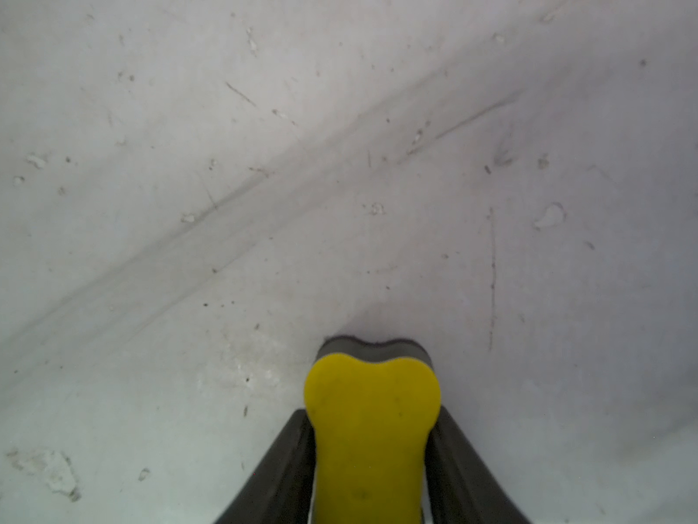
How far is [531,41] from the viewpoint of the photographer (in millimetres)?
87

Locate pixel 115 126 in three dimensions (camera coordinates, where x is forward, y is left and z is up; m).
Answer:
(0.104, 0.079, 0.043)

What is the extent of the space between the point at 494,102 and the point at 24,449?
0.661 ft

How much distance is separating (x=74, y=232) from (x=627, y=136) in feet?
0.609

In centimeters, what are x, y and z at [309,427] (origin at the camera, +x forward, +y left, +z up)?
(8.7, 1.1, -4.5)

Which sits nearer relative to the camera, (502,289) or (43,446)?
(502,289)

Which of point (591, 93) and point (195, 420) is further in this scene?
point (195, 420)

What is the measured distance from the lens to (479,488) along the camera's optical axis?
0.063m

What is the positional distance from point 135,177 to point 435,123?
102 mm

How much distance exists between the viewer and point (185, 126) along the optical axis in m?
0.101

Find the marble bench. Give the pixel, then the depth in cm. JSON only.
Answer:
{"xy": [180, 182], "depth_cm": 10.3}

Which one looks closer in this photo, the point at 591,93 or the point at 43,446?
the point at 591,93

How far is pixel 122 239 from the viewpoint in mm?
107

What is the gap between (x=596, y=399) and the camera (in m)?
0.093

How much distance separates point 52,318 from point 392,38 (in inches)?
5.81

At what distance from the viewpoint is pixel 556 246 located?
0.298ft

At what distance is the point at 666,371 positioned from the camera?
0.295 ft

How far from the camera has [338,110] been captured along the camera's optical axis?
9.5 centimetres
